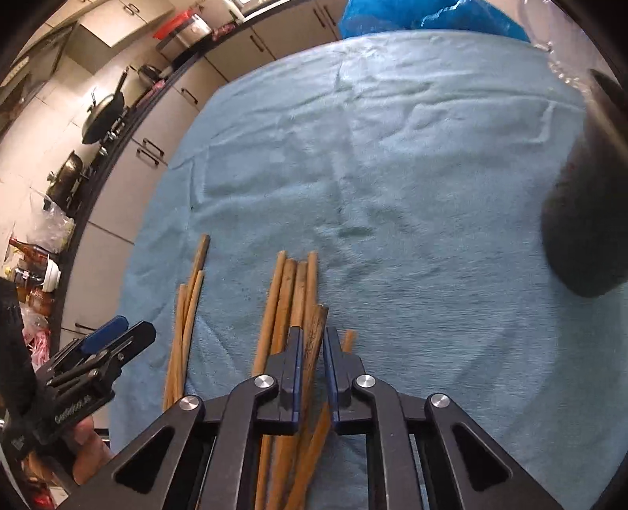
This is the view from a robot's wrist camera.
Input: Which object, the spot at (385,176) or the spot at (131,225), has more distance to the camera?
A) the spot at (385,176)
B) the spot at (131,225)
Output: B
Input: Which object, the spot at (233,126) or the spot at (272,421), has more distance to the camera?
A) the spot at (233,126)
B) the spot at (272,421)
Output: A
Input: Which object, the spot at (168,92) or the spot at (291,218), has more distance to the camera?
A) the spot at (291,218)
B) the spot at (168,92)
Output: B
